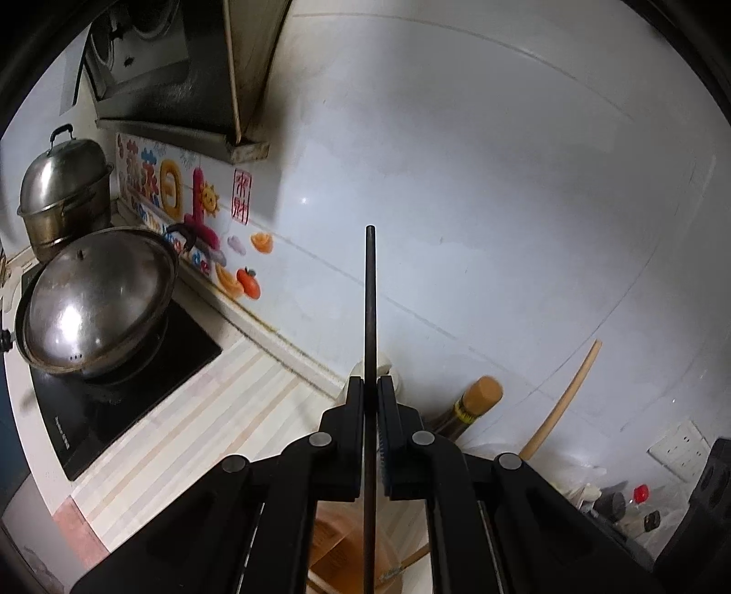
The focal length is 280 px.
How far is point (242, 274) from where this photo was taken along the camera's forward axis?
1.436ft

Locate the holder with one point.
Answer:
(336, 543)

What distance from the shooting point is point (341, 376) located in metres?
0.444

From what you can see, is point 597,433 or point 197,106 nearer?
point 197,106

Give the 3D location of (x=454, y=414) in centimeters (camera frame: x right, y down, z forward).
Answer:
(9.3, 12.1, 29.0)

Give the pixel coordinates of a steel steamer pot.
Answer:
(65, 192)

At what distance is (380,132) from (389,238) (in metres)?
0.115

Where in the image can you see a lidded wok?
[96,302]

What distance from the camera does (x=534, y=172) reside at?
0.644 ft

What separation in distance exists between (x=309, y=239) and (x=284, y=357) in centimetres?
22.9

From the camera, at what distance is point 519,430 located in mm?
343

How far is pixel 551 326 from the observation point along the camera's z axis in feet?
0.845

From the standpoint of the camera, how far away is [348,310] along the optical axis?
1.217 ft

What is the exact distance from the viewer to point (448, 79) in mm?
184

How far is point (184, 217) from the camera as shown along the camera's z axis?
44.6cm

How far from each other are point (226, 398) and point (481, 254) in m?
0.414

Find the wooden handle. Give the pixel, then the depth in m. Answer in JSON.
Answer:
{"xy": [566, 397], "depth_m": 0.139}

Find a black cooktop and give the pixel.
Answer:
(113, 402)

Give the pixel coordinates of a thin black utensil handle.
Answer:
(370, 296)

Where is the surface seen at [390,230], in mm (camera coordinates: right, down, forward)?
(19, -82, 289)

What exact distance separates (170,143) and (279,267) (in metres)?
0.256

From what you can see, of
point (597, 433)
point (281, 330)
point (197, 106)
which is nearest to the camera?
point (197, 106)

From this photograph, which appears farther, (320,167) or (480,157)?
(320,167)
